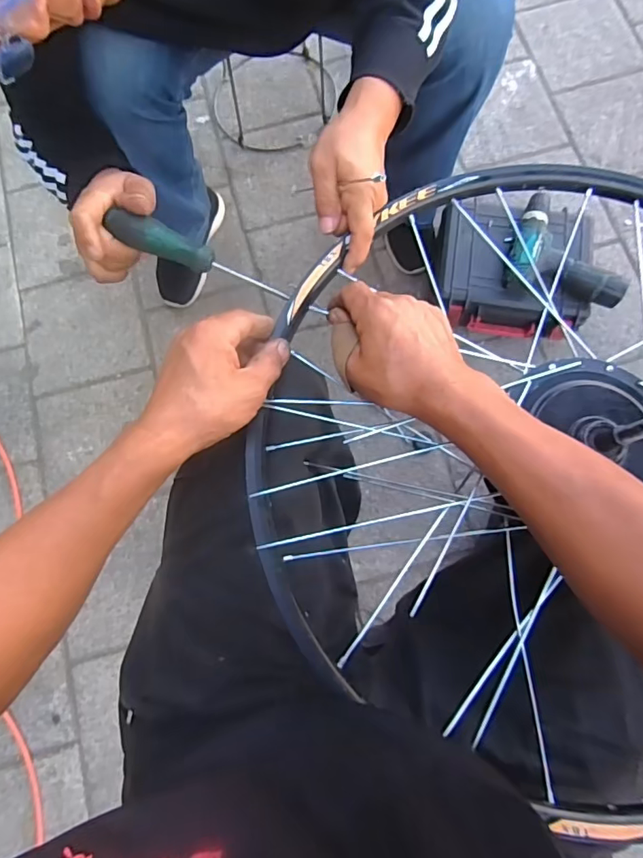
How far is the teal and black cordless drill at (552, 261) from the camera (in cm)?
85.2
